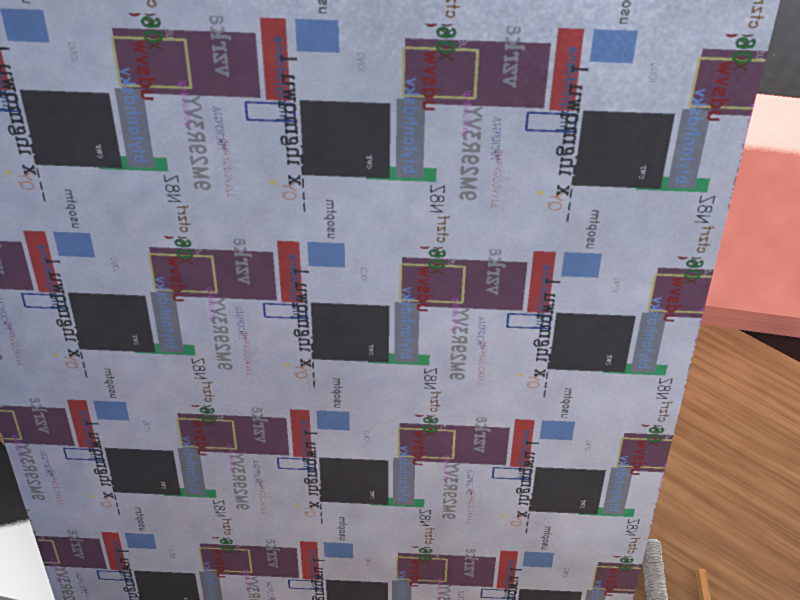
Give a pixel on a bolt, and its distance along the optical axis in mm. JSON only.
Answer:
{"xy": [654, 571], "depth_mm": 466}

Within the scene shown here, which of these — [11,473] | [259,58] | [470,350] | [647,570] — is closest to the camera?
[259,58]

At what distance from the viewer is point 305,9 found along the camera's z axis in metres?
0.273

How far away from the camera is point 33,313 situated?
341mm

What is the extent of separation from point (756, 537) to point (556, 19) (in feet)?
0.930

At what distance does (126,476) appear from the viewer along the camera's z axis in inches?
15.31

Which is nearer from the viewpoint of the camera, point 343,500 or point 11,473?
point 343,500

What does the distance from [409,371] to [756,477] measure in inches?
8.58

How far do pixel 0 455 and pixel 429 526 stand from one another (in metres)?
0.205

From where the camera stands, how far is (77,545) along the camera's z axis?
1.363 ft

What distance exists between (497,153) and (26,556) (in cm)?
27.7

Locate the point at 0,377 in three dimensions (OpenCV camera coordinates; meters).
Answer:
(-0.112, 0.022, 0.360)

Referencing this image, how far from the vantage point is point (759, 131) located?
65.4 cm

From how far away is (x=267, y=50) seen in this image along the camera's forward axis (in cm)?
28.0

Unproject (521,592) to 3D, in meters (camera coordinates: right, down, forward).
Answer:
(0.040, 0.096, 0.422)

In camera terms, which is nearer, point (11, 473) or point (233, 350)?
point (233, 350)

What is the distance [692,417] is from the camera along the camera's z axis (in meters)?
0.532

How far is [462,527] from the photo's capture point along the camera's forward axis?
15.68 inches
